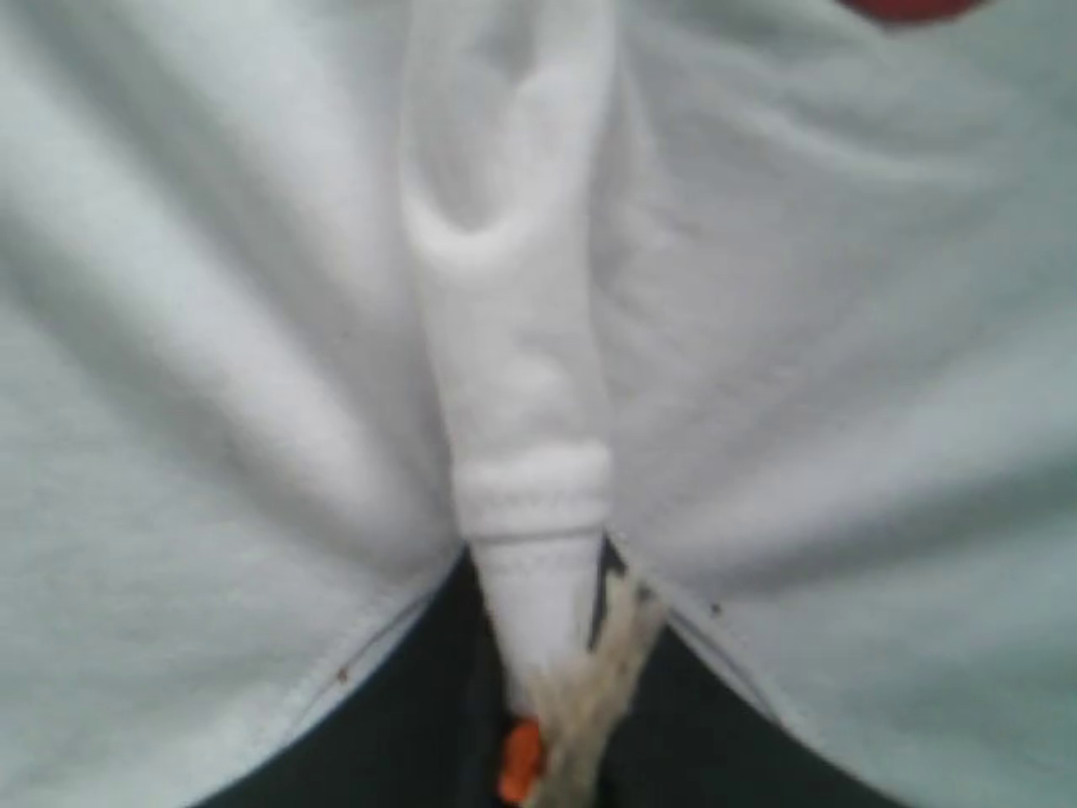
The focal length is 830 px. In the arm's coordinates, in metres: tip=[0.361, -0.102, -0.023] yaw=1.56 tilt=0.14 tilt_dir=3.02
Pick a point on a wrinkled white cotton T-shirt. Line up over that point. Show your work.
Wrinkled white cotton T-shirt: at (376, 281)
Going straight down, the gripper lands at: (547, 587)
Offset right in the picture ≈ -0.022 m
Offset up in the picture ≈ 0.044 m
Picture right, in the arm's axes = (cos(yaw), sin(yaw)) = (cos(1.56), sin(1.56)) = (0.011, 1.000)
Picture up, in the arm's axes = (-sin(yaw), cos(yaw)) = (-1.000, 0.011)
Move = offset right × picture right + offset up × picture up = -0.022 × (0.011, 1.000) + 0.044 × (-1.000, 0.011) = (-0.044, -0.022) m
Target = tip + move = (0.361, -0.102) + (-0.044, -0.022) = (0.317, -0.124) m
Length of the move = √((-0.044)² + (-0.022)²) = 0.049 m
Lined up already (within 0.02 m)? 0.049 ≥ 0.02, so no
